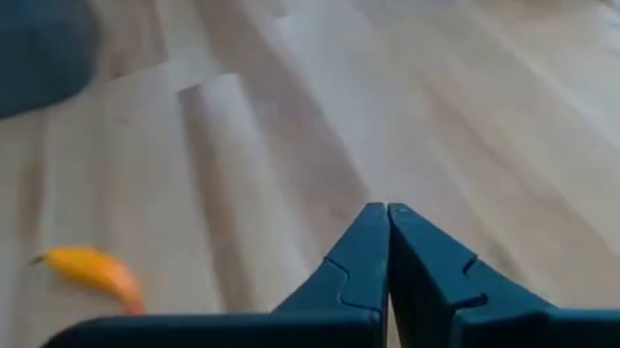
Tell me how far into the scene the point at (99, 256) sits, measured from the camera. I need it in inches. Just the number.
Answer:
9.1
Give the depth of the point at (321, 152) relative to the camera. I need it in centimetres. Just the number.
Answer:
25.9
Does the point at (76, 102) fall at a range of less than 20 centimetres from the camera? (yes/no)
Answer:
No.
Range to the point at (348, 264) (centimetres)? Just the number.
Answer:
7.3
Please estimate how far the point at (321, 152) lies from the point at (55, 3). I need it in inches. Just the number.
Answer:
8.2
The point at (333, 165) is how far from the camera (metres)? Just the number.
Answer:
0.252
